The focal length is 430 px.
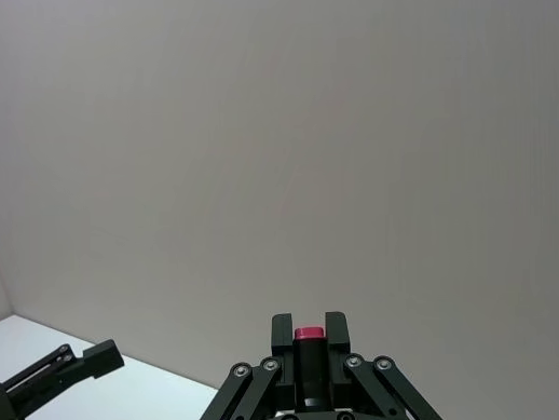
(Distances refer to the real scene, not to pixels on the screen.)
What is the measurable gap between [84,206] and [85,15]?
9.36 inches

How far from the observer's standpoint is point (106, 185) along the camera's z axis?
519mm

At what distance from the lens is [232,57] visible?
361mm

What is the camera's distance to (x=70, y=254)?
633 millimetres

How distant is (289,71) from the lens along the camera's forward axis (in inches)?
13.18

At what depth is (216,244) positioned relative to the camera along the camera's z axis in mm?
451

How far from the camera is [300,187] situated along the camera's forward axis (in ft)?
1.198

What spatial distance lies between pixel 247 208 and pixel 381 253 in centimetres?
13.6

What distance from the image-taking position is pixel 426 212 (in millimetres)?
307

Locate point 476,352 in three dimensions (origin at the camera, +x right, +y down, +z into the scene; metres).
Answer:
(0.152, 0.110, 0.322)

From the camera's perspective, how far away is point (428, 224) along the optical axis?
12.18 inches

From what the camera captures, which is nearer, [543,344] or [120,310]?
[543,344]

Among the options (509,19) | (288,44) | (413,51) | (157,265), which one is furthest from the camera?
(157,265)

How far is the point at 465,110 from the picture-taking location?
269mm

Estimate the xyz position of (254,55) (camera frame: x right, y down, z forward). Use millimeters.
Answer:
(-21, -128, 348)

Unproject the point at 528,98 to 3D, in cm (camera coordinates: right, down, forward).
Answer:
(15.0, -6.7, 24.7)

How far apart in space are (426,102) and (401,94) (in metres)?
0.018

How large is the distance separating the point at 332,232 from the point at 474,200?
0.391 feet

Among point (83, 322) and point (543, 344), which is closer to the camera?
point (543, 344)

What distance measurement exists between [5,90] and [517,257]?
2.115ft

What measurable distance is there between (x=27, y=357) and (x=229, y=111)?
22.17 inches

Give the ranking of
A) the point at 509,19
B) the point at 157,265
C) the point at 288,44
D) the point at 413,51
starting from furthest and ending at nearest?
the point at 157,265 → the point at 288,44 → the point at 413,51 → the point at 509,19

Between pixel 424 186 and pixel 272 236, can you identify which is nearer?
pixel 424 186
